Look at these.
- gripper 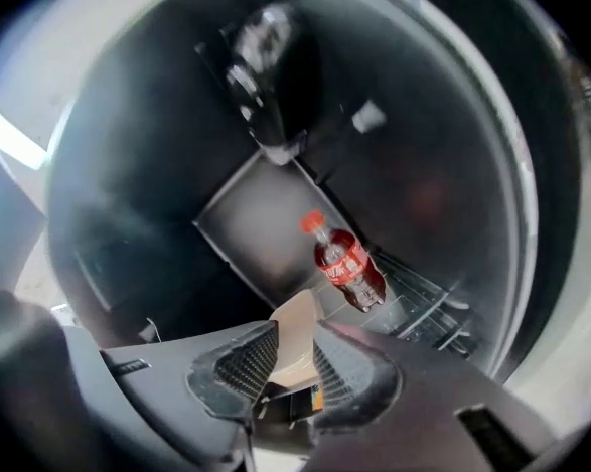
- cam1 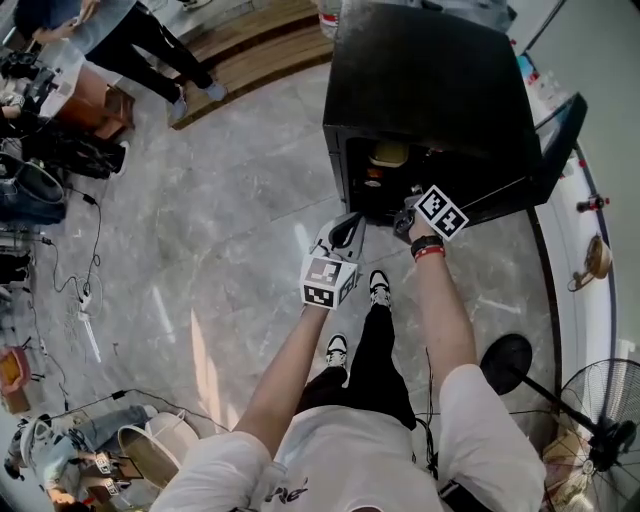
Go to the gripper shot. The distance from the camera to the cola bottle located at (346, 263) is 7.0 in.
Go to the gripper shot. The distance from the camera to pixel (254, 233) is 15.1 in.
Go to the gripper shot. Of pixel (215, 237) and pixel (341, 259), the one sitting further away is pixel (215, 237).
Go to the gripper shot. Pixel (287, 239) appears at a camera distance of 15.1 in.
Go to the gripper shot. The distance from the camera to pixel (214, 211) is 14.8 in.
